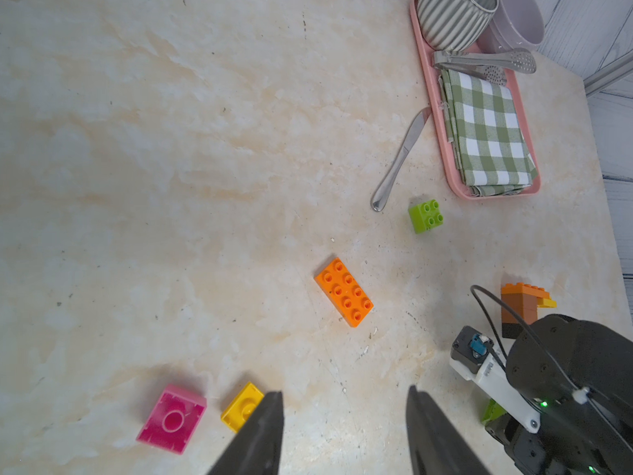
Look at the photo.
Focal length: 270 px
Operator: Should the camera swing left or right to carry the magenta brick @ <171, 418> away from the centre of the view?
Robot: right
Operator: From the camera's viewpoint, should the long orange brick @ <345, 292> be moved left or right to close the sideways gap to the yellow brick @ <240, 406>?
Robot: left
Operator: With a dark bar growing down from the image's top, would the long orange brick @ <345, 292> stay uncovered longer than the yellow brick @ <240, 406>?
Robot: no
Operator: If the robot clears objects from right to left in the image, which does it pick first, the long orange brick @ <345, 292> or the yellow brick @ <240, 406>?
Robot: the long orange brick
Operator: In a Cartesian frame with y pointing up over the image, would subtracting the y of the long orange brick @ <345, 292> from the y of the yellow brick @ <240, 406> give a positive or negative number?
Robot: negative
